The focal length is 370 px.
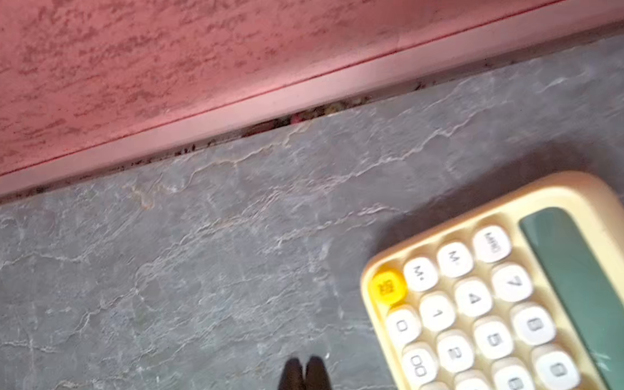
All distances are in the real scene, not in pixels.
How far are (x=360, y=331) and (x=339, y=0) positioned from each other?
0.177m

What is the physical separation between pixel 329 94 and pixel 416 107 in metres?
0.059

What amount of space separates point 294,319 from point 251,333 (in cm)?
3.2

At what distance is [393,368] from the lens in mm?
207

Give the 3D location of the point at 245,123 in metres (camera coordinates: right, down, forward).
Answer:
(-0.050, -0.051, 0.275)

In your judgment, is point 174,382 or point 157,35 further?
point 174,382

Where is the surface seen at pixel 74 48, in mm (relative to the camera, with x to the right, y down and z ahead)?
(-130, -75, 195)

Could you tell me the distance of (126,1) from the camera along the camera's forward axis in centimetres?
16.8

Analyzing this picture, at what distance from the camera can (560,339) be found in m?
0.178

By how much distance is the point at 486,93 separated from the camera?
0.222 meters

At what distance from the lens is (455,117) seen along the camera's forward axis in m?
0.227

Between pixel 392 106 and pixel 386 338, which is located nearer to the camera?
pixel 386 338

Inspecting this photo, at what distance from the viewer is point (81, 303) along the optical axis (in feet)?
1.016

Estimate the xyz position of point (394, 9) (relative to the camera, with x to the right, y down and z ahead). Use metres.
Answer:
(0.046, -0.098, 0.206)

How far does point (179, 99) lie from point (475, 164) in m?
0.208

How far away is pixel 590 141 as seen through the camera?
20.2 cm

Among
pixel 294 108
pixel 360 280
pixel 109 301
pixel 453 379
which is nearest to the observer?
pixel 453 379

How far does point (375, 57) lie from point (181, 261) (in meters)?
0.195

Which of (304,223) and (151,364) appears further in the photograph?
(151,364)

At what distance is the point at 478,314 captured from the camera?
7.48 inches

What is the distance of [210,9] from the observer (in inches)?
7.19

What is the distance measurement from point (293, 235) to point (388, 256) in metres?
0.069

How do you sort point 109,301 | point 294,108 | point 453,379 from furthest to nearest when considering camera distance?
point 109,301, point 294,108, point 453,379
